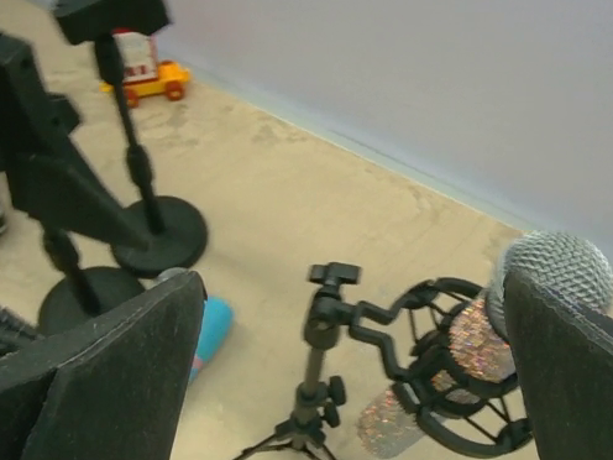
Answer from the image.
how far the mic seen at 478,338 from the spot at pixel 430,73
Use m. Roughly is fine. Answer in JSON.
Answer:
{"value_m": 0.47}
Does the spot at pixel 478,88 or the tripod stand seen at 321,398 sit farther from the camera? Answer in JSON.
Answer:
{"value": "spot at pixel 478,88"}
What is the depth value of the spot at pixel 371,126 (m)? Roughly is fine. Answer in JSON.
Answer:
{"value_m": 0.75}
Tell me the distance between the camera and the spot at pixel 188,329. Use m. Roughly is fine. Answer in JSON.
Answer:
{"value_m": 0.14}
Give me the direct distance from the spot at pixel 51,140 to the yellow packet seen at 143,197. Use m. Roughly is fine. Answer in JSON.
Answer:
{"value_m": null}
